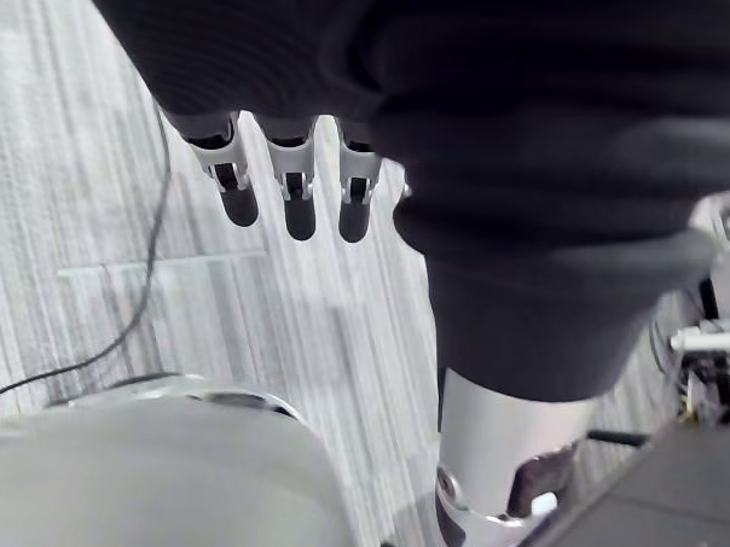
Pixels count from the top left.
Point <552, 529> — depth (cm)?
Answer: Roughly 60.6 cm from the viewpoint.
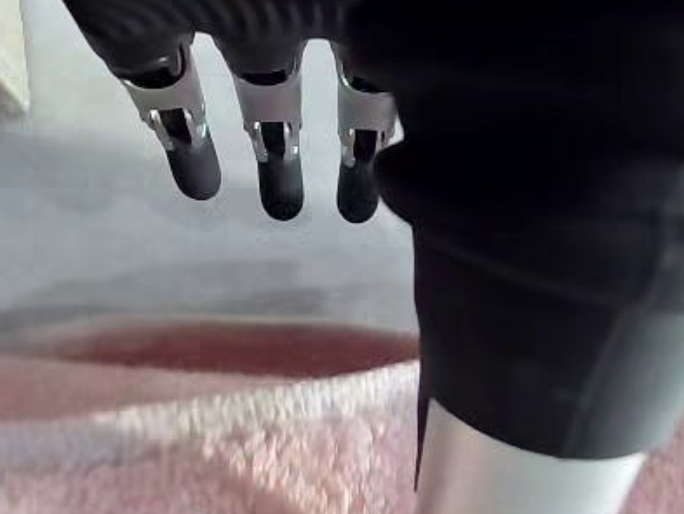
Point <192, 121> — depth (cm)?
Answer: Roughly 15.1 cm from the viewpoint.
